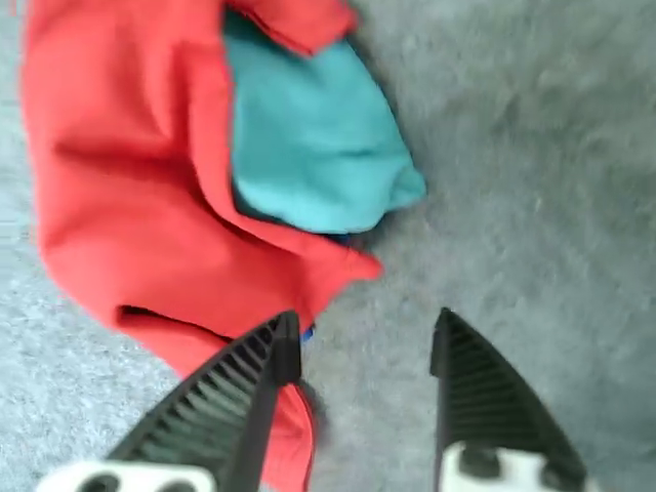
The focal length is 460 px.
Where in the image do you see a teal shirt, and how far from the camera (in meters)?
(309,154), 0.208 meters

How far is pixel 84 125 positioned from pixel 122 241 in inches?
1.76

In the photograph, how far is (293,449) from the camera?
25.1 cm

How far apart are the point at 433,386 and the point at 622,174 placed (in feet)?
0.45

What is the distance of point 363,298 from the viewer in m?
0.25

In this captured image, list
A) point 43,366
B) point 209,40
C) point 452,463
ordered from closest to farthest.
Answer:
point 452,463, point 209,40, point 43,366

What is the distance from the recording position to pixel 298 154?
204mm

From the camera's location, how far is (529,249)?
22.9 cm

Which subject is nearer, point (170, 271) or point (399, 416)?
point (170, 271)

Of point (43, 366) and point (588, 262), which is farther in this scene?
point (43, 366)

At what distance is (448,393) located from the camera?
9.6 centimetres

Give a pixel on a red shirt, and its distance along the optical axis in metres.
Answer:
(114, 174), 0.175 metres

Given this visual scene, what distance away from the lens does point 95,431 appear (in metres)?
0.29

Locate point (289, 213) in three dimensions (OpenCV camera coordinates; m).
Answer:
(-0.015, -0.014, 0.190)

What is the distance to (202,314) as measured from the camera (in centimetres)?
18.5

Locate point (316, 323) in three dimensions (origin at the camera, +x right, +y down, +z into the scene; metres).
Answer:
(-0.005, 0.042, 0.253)

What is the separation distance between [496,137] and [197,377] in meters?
0.19

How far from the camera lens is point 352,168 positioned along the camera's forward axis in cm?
20.9

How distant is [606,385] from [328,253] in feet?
0.50
